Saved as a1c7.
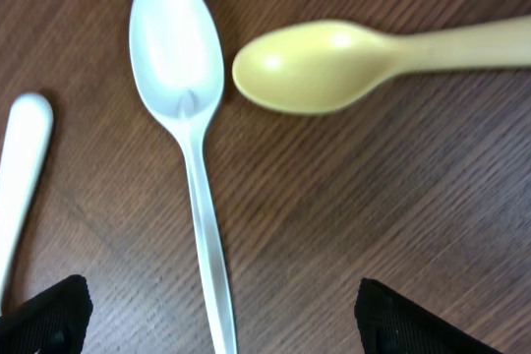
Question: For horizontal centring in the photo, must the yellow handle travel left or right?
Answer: left

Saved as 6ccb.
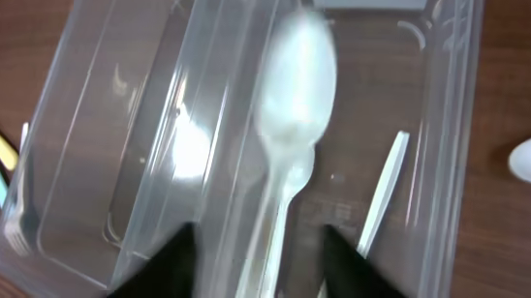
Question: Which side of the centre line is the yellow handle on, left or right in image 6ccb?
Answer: left

